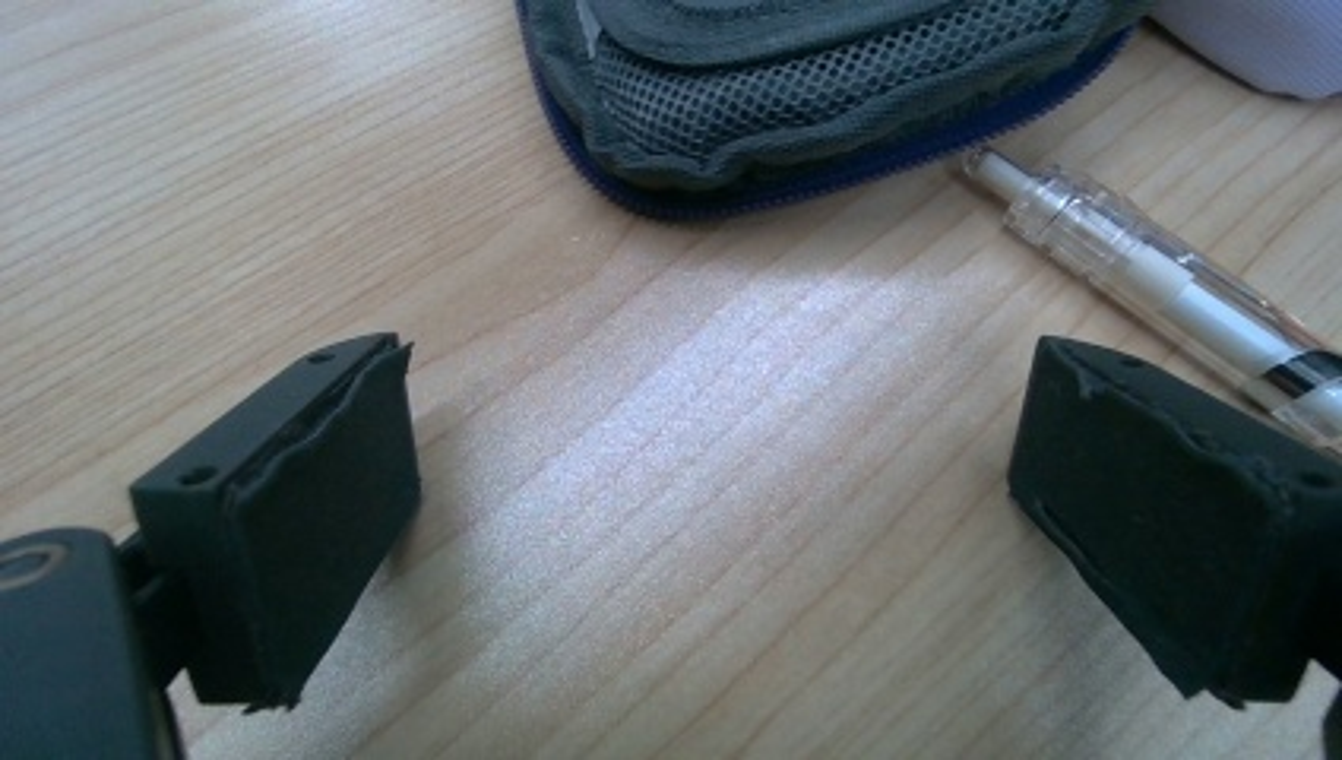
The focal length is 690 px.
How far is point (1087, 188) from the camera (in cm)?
11.2
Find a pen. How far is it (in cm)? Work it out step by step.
Location: (1068, 213)
Edges: (1144, 317), (1192, 250)
Apparent size = √((1192 − 1144)² + (317 − 250)²) = 82 px
Actual size ≈ 1.2 cm
Distance = focal length × actual size / apparent size = 690 × 1.2 / 82 = 10.1 cm
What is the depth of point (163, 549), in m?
0.060
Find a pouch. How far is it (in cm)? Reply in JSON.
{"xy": [732, 106], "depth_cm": 10.7}
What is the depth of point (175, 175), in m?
0.119
